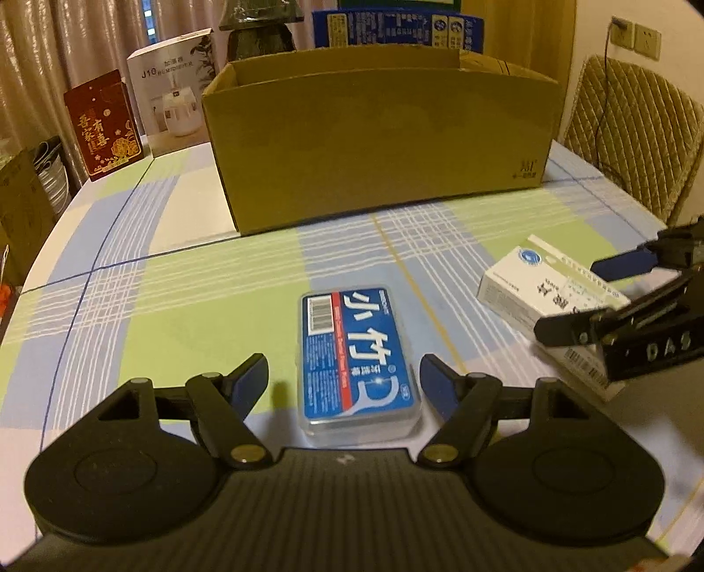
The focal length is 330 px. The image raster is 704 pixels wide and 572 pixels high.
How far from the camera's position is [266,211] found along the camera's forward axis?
272 mm

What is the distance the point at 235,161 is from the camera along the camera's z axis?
0.760ft

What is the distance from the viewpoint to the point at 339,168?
258 mm

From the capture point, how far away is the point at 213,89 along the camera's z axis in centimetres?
21.3

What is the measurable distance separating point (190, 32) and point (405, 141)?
1.387 metres

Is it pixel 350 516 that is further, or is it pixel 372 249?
pixel 372 249

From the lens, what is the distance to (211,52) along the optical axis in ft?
1.195

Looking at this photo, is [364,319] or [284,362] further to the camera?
[284,362]

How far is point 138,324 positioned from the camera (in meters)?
0.211

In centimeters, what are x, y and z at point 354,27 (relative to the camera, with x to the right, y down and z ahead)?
(1.3, -38.0, 38.7)

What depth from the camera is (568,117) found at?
0.763 meters

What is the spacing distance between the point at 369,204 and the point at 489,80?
15.9 centimetres

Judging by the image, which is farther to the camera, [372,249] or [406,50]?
[406,50]

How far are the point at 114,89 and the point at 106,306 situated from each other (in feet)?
1.189

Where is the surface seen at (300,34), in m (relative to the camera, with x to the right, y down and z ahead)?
(-0.199, -1.059, 1.111)

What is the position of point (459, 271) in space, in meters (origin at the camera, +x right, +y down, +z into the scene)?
(0.085, -0.007, 0.237)

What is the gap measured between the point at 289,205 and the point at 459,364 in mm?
186

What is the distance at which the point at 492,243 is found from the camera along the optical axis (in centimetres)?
25.9

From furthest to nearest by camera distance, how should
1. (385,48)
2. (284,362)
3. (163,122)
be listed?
(163,122) > (385,48) > (284,362)

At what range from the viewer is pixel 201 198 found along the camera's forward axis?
1.099 ft

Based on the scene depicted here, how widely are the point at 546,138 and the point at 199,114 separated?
0.476 meters

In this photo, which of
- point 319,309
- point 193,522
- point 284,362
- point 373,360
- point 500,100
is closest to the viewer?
point 193,522

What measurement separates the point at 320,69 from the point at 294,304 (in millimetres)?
327
